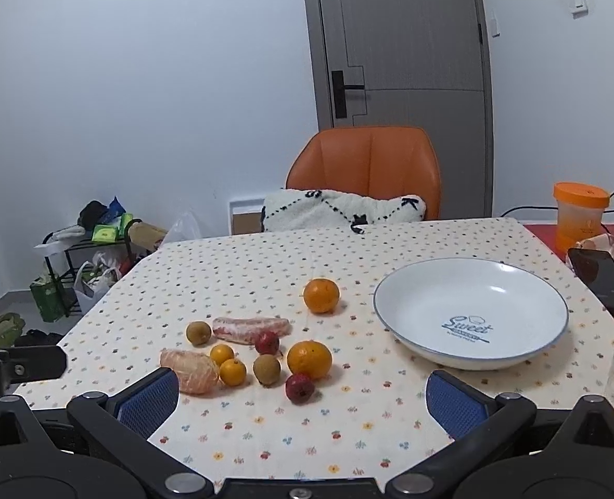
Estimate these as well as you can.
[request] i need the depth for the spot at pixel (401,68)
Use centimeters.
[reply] It's about 169.3 cm away.
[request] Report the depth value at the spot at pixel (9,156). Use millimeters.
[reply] About 1885 mm from the camera.
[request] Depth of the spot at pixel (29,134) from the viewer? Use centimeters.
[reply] Around 184.0 cm.
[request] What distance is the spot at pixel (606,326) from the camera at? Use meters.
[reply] About 0.325 m from the camera.
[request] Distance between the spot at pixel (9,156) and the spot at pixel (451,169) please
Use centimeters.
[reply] Close to 261.5 cm.
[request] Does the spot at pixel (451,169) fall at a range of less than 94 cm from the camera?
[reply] no
